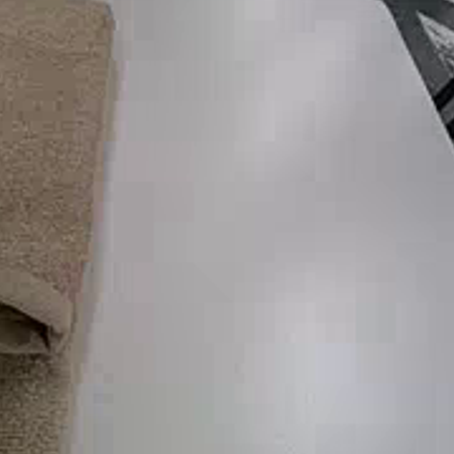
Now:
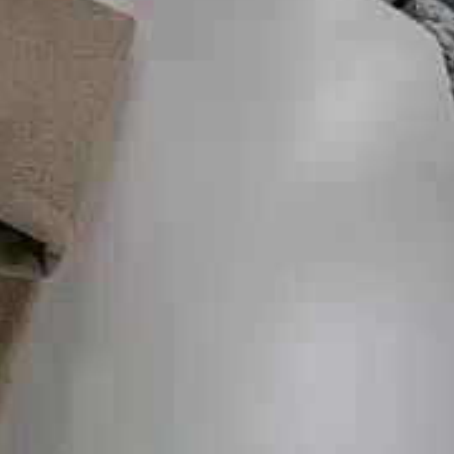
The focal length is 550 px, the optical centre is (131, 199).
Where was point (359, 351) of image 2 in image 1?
[381, 283]
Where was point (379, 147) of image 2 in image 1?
[355, 101]
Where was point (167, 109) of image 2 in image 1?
[158, 81]
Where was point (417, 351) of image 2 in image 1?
[431, 278]
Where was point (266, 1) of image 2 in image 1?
out of view
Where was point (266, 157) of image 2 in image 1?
[257, 117]
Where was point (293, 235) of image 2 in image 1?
[299, 185]
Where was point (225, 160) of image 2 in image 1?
[222, 122]
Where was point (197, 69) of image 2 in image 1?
[177, 42]
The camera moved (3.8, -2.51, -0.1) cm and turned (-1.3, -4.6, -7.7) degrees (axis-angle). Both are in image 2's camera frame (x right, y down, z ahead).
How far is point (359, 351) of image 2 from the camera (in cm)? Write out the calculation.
Same point in image 1: (381, 283)
Lens distortion: small
Corrected for the turn = (381, 283) rotated by (1.3, 4.6, 7.7) degrees = (422, 310)
Disparity in x = 422 - 359 = 63 px
Pixels from centre = 422 - 131 = 291 px
Depth = (focal length · move right - pixels from centre · move ahead) / disparity = (550 · 3.8 - 291 · (-0.1)) / 63 = (2090 - (-29.1)) / 63 = 2119.1 / 63 = 33.6 cm
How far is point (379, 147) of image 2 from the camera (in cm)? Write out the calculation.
Same point in image 1: (355, 101)
Lens distortion: small
Corrected for the turn = (355, 101) rotated by (1.3, 4.6, 7.7) degrees = (422, 119)
Disparity in x = 422 - 379 = 43 px
Pixels from centre = 422 - 131 = 291 px
Depth = (focal length · move right - pixels from centre · move ahead) / disparity = (550 · 3.8 - 291 · (-0.1)) / 43 = (2090 - (-29.1)) / 43 = 2119.1 / 43 = 49.3 cm
